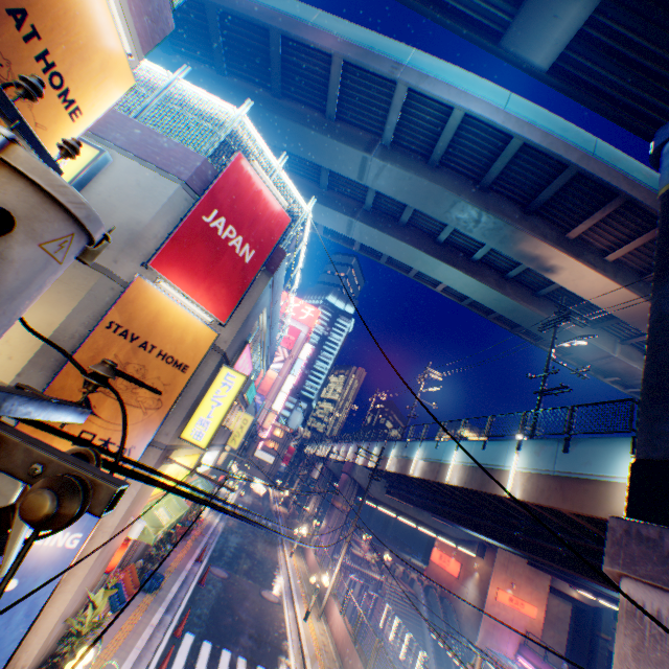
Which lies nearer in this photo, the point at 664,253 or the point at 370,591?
the point at 664,253

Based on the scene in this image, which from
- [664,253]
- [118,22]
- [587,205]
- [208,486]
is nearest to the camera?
[118,22]

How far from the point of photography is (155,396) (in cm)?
860

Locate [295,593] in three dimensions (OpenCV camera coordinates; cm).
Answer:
(-242, 1595, 2062)

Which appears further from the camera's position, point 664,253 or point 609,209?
point 609,209

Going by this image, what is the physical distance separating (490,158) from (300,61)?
451 inches

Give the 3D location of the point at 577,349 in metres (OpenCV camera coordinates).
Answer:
(18.78, 1.17, 25.84)

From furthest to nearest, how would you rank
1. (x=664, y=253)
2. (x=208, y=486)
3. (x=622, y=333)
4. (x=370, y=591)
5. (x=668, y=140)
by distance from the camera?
(x=370, y=591) → (x=622, y=333) → (x=208, y=486) → (x=668, y=140) → (x=664, y=253)

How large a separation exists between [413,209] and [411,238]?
2.21m

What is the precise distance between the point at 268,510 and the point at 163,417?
4067 cm

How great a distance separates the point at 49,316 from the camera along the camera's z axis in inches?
282

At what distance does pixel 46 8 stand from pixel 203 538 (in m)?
25.5

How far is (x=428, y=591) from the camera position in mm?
37969

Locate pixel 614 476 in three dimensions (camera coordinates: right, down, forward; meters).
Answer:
(8.64, 4.38, 10.34)

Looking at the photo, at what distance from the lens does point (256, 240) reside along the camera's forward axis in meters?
10.4

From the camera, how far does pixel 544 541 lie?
15.0m

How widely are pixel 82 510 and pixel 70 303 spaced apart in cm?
815

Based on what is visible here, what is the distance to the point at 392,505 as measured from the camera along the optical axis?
114 ft

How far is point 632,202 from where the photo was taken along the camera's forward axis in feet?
54.4

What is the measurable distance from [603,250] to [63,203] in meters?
25.1

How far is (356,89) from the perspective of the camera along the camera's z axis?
17906mm

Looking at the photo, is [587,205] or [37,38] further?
[587,205]

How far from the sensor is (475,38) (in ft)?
48.4
